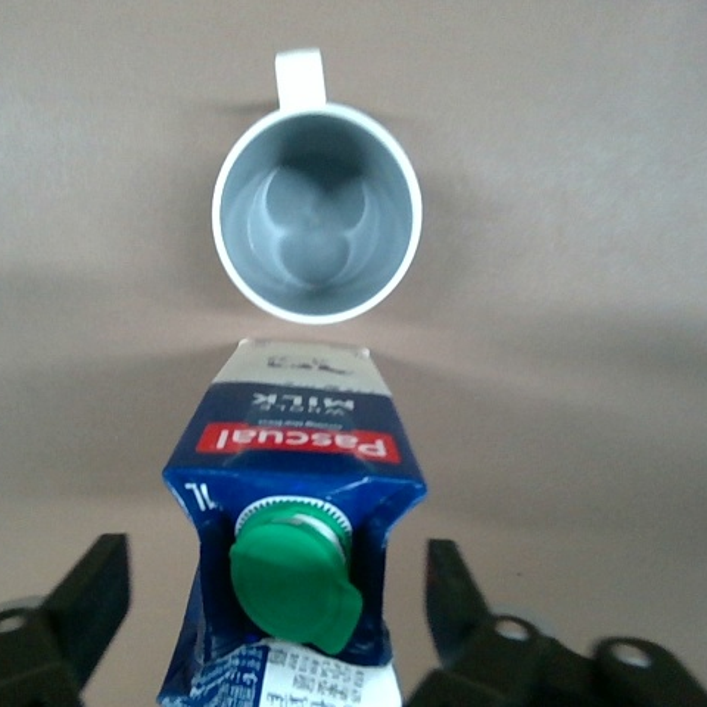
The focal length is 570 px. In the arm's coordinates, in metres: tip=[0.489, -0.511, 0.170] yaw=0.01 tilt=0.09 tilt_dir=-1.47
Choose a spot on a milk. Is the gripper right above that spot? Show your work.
Milk: at (292, 508)
Where the gripper would land: (278, 575)
Offset right in the picture ≈ 0.005 m
Offset up in the picture ≈ 0.029 m
Picture right, in the arm's axes = (cos(yaw), sin(yaw)) = (cos(0.01), sin(0.01)) = (1.000, 0.010)
Picture up, in the arm's axes = (-sin(yaw), cos(yaw)) = (-0.010, 1.000)
Move = offset right × picture right + offset up × picture up = 0.005 × (1.000, 0.010) + 0.029 × (-0.010, 1.000) = (0.005, 0.029) m
Target = tip + move = (0.489, -0.511) + (0.005, 0.029) = (0.494, -0.482) m
Length of the move = √(0.005² + 0.029²) = 0.029 m
Lined up (within 0.02 m)? 0.029 ≥ 0.02, so no
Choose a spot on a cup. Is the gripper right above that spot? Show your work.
Cup: at (317, 211)
Where the gripper would land: (278, 575)
Offset right in the picture ≈ 0.016 m
Offset up in the picture ≈ 0.114 m
Picture right, in the arm's axes = (cos(yaw), sin(yaw)) = (cos(0.01), sin(0.01)) = (1.000, 0.010)
Picture up, in the arm's axes = (-sin(yaw), cos(yaw)) = (-0.010, 1.000)
Move = offset right × picture right + offset up × picture up = 0.016 × (1.000, 0.010) + 0.114 × (-0.010, 1.000) = (0.015, 0.114) m
Target = tip + move = (0.489, -0.511) + (0.015, 0.114) = (0.504, -0.397) m
Length of the move = √(0.015² + 0.114²) = 0.115 m
Lined up (within 0.02 m)? 0.115 ≥ 0.02, so no
